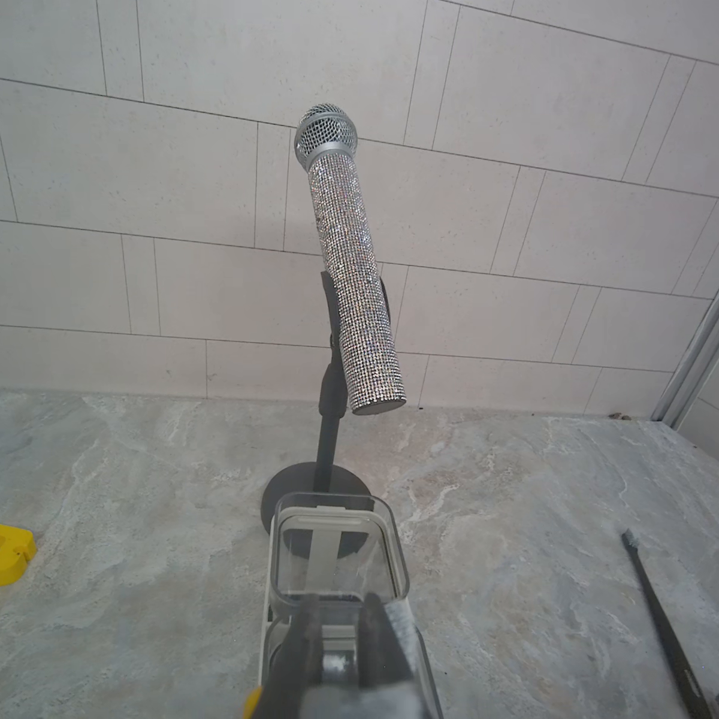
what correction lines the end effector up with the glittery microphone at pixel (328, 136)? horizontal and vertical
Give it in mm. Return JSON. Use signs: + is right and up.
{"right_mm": -10, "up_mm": 103}

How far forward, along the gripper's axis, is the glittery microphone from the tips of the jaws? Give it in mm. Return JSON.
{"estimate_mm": 280}

